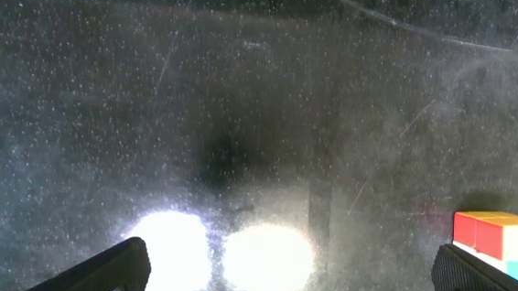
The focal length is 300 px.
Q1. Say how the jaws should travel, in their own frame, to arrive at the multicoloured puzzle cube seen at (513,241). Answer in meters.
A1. 0.159 meters to the right / 0.084 meters down / 0.089 meters forward.

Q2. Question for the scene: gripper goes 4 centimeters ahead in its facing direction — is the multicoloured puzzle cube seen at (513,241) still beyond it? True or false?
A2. True.

